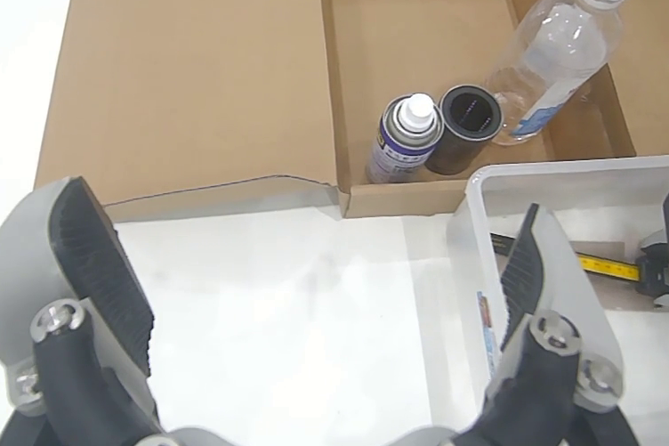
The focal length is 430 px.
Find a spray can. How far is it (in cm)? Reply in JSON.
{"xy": [408, 136], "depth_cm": 29.2}
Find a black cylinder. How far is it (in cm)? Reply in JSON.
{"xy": [471, 114], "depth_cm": 33.9}
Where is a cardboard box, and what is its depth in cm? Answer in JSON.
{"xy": [234, 61], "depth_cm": 37.4}
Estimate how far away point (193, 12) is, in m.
0.408
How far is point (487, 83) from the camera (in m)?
0.363
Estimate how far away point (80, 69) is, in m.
0.414
